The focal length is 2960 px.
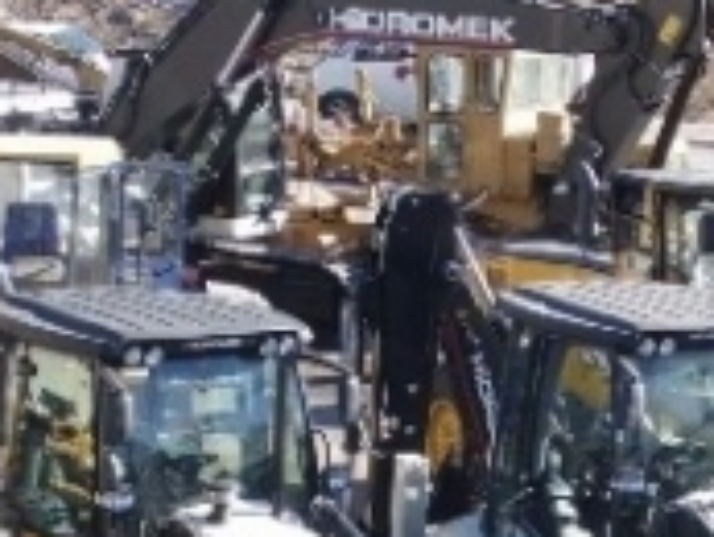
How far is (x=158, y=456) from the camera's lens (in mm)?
12940

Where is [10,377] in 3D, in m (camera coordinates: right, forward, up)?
(-1.60, 13.65, -0.50)

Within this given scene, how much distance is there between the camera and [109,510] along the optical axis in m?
12.8

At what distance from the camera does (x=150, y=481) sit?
12.9m

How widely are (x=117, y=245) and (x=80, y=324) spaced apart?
8.60m

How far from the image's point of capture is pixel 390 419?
1797 cm

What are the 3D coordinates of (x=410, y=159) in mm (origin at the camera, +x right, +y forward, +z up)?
(526, 28945, 1072)

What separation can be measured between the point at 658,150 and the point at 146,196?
4.25 metres

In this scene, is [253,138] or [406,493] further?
[253,138]

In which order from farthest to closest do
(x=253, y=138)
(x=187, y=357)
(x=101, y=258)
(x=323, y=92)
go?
(x=323, y=92)
(x=253, y=138)
(x=101, y=258)
(x=187, y=357)

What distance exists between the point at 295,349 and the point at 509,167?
13.5 meters

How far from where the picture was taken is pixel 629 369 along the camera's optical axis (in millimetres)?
13245

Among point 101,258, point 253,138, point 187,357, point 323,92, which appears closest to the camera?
point 187,357

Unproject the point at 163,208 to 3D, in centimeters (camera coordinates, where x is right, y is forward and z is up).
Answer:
(-144, 2201, 45)

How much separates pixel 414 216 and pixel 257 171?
25.1 feet

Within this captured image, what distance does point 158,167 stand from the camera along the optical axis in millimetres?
22178

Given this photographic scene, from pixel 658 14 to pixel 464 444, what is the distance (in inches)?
284

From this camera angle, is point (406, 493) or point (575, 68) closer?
point (406, 493)

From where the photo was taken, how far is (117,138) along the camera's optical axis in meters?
24.9

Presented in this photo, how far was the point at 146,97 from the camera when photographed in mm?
24833

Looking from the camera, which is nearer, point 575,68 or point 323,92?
point 575,68

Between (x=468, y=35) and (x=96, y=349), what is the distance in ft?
34.5

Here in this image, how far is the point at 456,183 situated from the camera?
2682 cm
